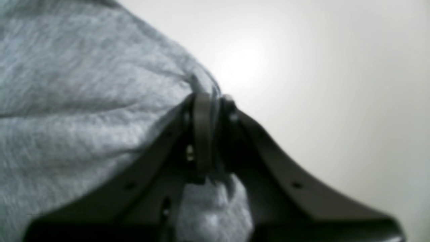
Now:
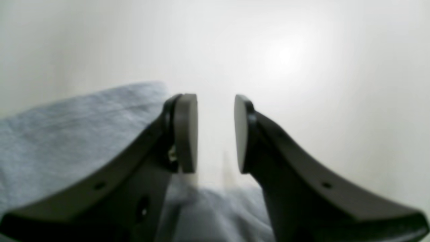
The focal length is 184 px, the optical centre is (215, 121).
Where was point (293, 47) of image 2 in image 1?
[254, 94]
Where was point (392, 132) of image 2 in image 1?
[370, 192]
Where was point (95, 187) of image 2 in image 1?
on the gripper
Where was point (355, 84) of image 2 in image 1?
[331, 139]
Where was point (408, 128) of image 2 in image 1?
[384, 183]
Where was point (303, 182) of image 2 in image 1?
on the gripper
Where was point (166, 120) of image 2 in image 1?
on the gripper
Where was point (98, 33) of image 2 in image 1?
out of view
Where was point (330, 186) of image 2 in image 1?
on the gripper
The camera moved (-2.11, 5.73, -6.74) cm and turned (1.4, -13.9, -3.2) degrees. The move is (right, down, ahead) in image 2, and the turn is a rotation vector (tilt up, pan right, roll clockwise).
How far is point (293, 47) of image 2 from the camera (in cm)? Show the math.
Match in image 1: (254, 94)
Lens distortion: small
With the camera's turn undone = (254, 94) rotated by (-1.4, 13.9, 3.2) degrees = (305, 100)
Parallax in y = 100 - 47 = 53 px
Pixels from centre = 100 - 121 = -21 px
Depth = (focal length * move down - pixels from centre * move ahead) / parallax = (184 * 5.73 - (-21) * (-6.74)) / 53 = (1054.32 - 141.54) / 53 = 912.78 / 53 = 17.2 cm
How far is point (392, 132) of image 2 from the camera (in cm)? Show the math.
Match in image 1: (370, 192)
Lens distortion: small
With the camera's turn undone = (370, 192) rotated by (-1.4, 13.9, 3.2) degrees = (465, 232)
Parallax in y = 232 - 132 = 100 px
Pixels from centre = 232 - 121 = 111 px
Depth = (focal length * move down - pixels from centre * move ahead) / parallax = (184 * 5.73 - 111 * (-6.74)) / 100 = (1054.32 - (-748.14)) / 100 = 1802.46 / 100 = 18.0 cm
